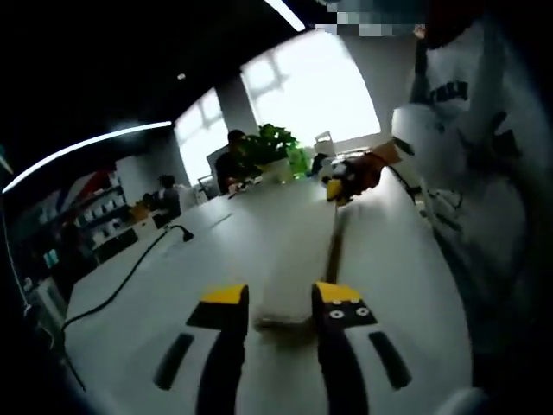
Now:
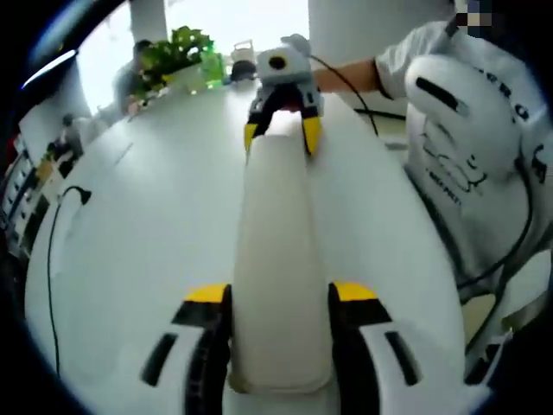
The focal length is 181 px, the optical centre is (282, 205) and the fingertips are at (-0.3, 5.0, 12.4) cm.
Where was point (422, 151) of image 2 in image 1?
[427, 197]
